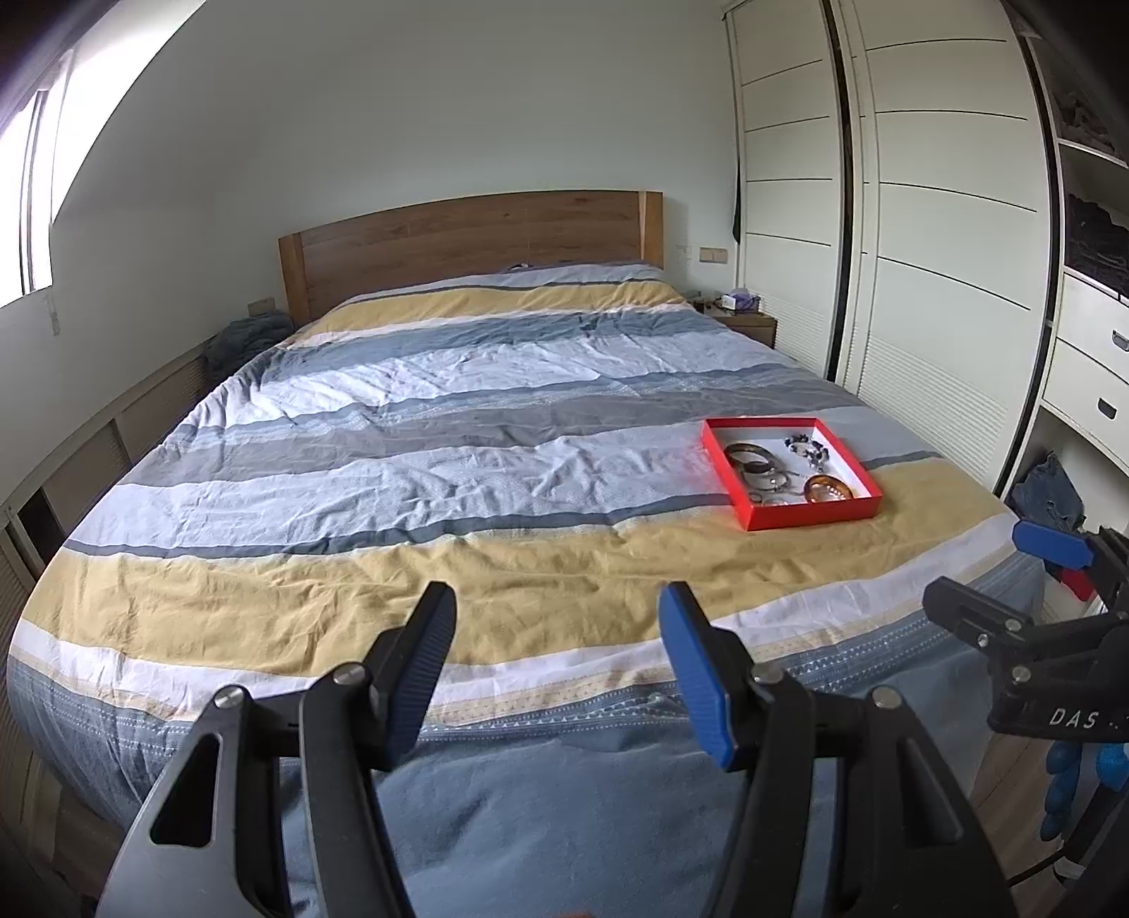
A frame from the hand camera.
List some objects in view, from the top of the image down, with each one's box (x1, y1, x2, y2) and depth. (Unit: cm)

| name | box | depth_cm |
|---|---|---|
| wooden headboard bed | [279, 191, 664, 326] | 167.4 |
| tissue box | [719, 288, 761, 312] | 192.3 |
| wooden nightstand | [704, 307, 777, 347] | 187.7 |
| red box | [702, 417, 882, 530] | 62.7 |
| brown bracelet | [724, 442, 779, 475] | 57.8 |
| silver bracelet | [746, 469, 791, 494] | 54.5 |
| brown bracelet | [804, 475, 854, 503] | 52.7 |

